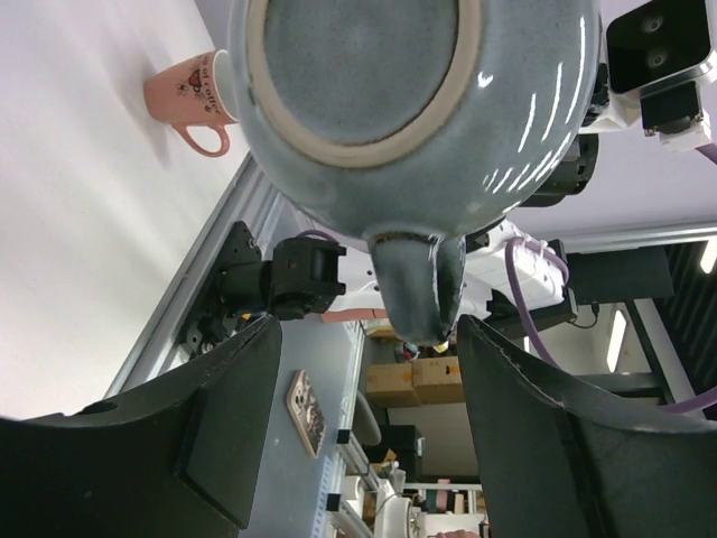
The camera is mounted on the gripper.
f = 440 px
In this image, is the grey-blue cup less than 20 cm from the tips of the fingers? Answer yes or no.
Yes.
